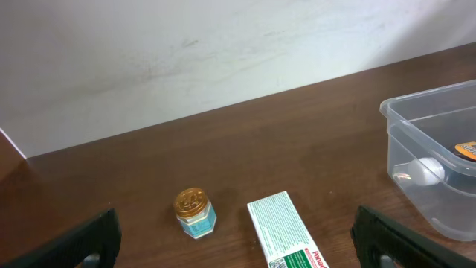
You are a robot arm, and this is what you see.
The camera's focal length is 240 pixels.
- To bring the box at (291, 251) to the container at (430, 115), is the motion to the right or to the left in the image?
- right
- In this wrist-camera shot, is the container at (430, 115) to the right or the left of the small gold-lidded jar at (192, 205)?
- right
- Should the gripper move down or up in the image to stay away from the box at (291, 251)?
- up
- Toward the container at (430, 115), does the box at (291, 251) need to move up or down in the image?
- up
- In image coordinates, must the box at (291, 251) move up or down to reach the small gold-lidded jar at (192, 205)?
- up
